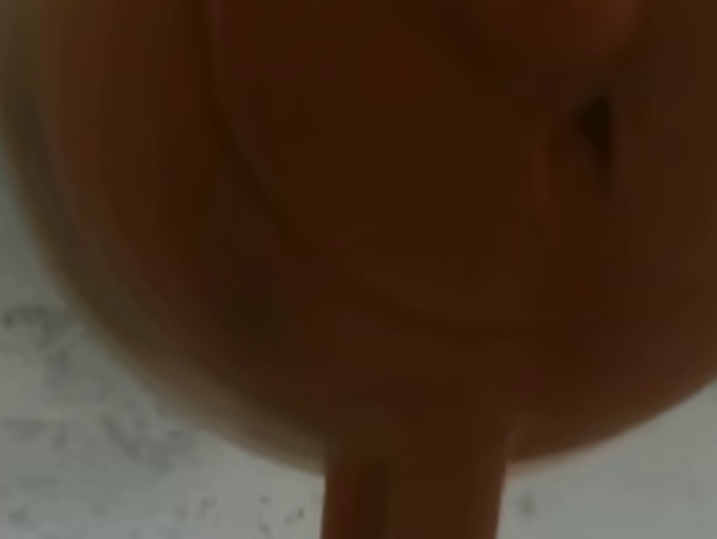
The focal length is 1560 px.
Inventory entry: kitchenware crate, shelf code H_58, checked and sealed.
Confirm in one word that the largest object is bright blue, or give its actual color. Brown
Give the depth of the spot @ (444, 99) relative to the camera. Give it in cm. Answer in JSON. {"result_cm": 13.4}
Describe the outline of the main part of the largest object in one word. Curved
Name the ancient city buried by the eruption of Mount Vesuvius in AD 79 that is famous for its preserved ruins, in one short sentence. The city was Pompeii.
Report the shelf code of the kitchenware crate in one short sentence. The shelf code is H_58.
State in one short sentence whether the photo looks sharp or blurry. The photo looks blurry.
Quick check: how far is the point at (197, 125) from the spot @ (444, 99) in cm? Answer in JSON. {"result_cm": 2.2}
